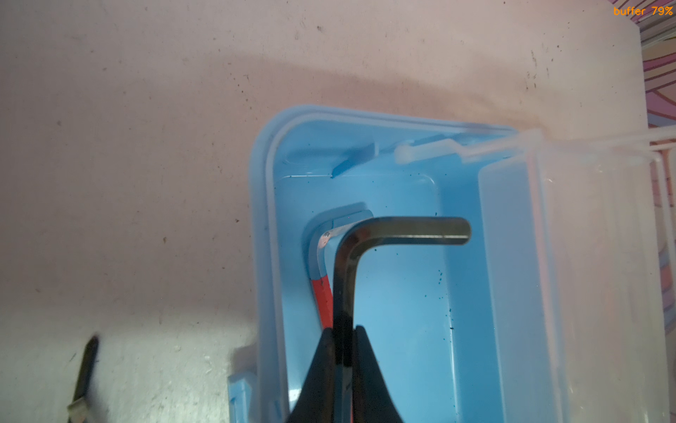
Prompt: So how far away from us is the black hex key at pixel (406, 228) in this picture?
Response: Approx. 80 millimetres.

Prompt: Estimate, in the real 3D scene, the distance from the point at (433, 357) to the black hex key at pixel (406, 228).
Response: Approx. 153 millimetres.

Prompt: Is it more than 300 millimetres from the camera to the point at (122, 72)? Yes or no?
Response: No.

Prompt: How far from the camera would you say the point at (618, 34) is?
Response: Approx. 367 millimetres.

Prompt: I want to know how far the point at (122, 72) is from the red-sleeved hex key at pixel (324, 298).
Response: Approx. 158 millimetres.

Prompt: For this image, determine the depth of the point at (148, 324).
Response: Approx. 119 millimetres.

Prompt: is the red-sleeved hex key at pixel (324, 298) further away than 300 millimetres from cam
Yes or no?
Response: No.

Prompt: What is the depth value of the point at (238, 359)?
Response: Approx. 133 millimetres.

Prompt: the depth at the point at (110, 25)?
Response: Approx. 122 millimetres.

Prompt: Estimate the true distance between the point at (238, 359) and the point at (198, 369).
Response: Approx. 20 millimetres.

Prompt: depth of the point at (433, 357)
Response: Approx. 183 millimetres.

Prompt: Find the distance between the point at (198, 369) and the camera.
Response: Approx. 126 millimetres.

